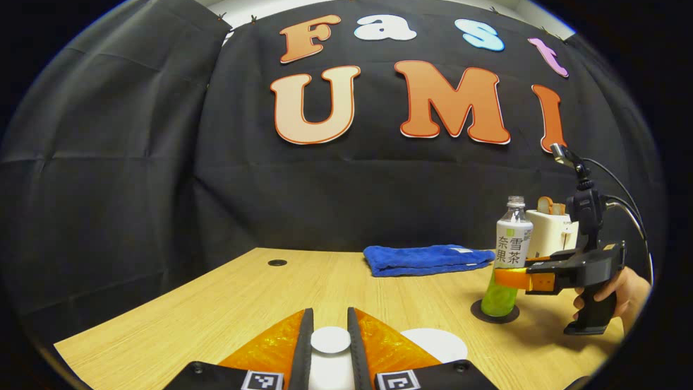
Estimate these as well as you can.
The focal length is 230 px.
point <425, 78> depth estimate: 612 millimeters
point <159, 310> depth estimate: 232 millimeters
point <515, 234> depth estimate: 259 millimeters
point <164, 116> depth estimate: 520 millimeters
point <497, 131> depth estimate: 573 millimeters
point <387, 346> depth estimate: 88 millimeters
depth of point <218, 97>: 733 millimeters
